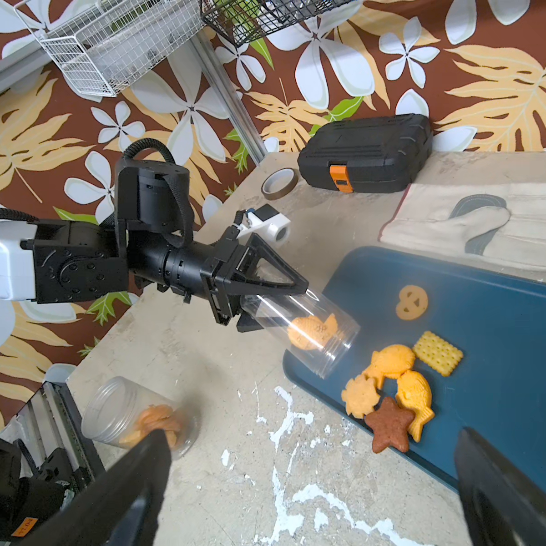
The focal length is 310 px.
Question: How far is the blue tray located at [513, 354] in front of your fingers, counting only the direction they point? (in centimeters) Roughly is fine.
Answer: 19 centimeters.

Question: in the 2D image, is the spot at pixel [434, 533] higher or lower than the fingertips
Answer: Lower.

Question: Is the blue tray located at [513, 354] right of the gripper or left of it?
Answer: Right.

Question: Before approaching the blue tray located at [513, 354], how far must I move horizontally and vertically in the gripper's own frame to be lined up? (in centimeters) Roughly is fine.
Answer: Right by 21 centimeters, then down by 12 centimeters.

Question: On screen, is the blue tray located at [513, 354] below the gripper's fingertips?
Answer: No.

